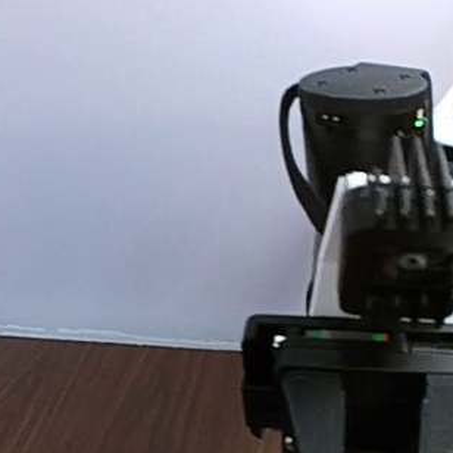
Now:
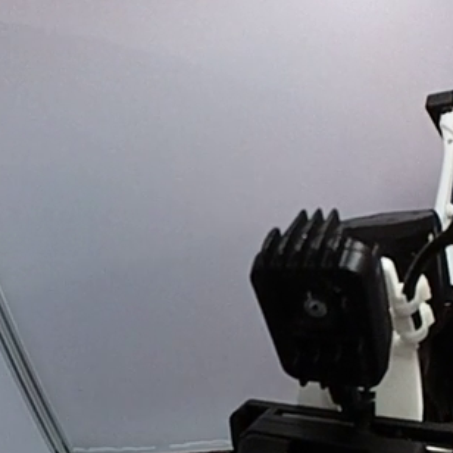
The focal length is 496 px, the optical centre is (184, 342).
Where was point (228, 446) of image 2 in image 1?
[125, 339]
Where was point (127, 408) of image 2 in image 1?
[21, 282]
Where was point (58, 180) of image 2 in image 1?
[1, 23]
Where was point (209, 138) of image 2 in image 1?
[183, 15]
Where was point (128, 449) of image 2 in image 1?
[15, 327]
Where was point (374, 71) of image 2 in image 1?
out of view
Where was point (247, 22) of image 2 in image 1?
out of view
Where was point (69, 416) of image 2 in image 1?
out of view
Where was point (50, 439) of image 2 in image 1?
out of view
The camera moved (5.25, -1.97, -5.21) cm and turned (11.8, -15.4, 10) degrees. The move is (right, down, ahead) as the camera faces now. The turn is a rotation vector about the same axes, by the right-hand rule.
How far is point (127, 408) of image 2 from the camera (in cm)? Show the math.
Match in image 1: (21, 282)
Lens distortion: too large to triangulate
Depth ≈ 87.4 cm
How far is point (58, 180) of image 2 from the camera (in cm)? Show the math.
Match in image 1: (1, 23)
Lens distortion: too large to triangulate
Depth ≈ 73.5 cm
